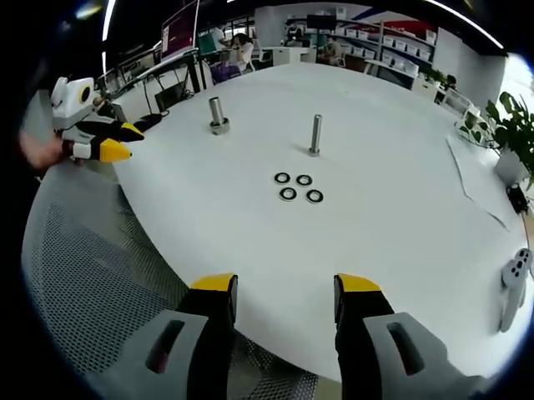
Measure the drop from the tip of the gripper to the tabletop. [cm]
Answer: 2.2cm
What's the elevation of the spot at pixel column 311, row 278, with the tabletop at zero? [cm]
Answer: 0.0cm
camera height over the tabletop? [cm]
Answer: 15.7cm
